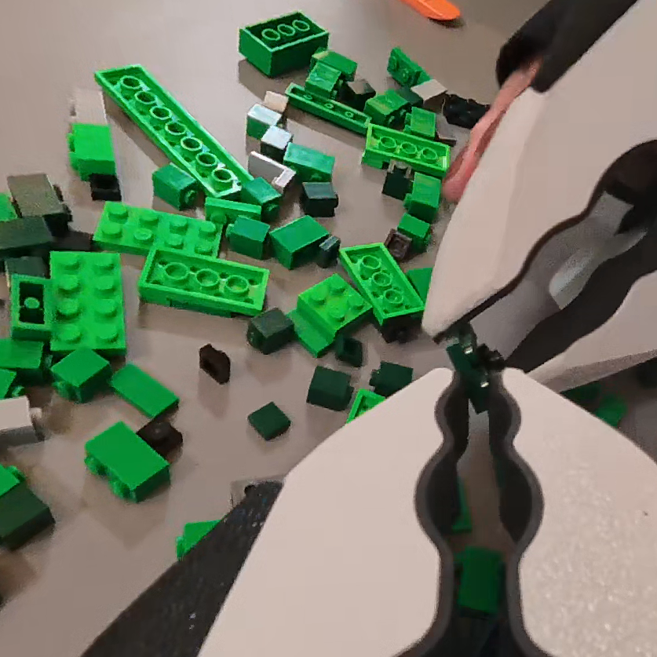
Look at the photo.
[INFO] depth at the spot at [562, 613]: 66 mm
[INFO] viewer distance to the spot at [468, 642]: 140 mm
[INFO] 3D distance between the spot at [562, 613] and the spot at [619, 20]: 121 mm
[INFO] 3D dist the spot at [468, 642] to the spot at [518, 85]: 143 mm
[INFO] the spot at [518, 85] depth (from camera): 169 mm
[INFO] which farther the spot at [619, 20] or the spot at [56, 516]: the spot at [56, 516]
